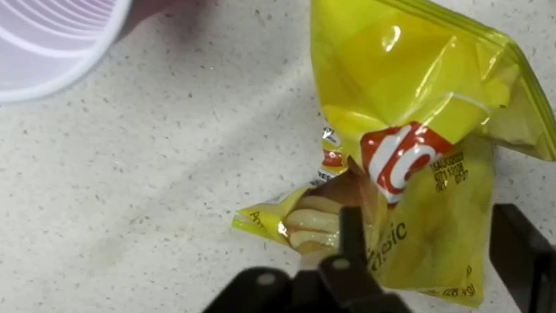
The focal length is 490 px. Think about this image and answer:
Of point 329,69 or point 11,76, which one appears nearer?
point 11,76

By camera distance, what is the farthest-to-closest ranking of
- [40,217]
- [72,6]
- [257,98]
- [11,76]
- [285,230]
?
[40,217] → [257,98] → [285,230] → [72,6] → [11,76]

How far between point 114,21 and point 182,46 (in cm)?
12.7

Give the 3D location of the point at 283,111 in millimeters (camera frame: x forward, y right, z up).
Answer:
(251, 3, 22)

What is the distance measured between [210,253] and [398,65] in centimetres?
17.8

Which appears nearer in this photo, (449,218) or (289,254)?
(449,218)

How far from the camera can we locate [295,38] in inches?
9.27

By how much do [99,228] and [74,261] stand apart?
0.108ft

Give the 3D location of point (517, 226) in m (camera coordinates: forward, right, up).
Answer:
(0.139, 0.071, -0.021)

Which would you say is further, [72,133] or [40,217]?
[40,217]

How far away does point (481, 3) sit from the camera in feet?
0.692

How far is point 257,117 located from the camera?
0.836 ft

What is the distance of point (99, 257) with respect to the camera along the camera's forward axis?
31.3 cm

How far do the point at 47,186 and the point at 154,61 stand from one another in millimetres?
105

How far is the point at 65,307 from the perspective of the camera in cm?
33.6

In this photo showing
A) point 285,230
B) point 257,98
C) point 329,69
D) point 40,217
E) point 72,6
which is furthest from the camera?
point 40,217

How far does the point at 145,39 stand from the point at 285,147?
8.5 centimetres

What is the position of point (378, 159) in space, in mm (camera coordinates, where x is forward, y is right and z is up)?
(169, 35, -1)

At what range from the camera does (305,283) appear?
0.126 meters

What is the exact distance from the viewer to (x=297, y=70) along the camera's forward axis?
9.48 inches

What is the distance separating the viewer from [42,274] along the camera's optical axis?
328 mm

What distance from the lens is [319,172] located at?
23.6 centimetres

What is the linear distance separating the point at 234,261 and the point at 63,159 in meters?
0.110
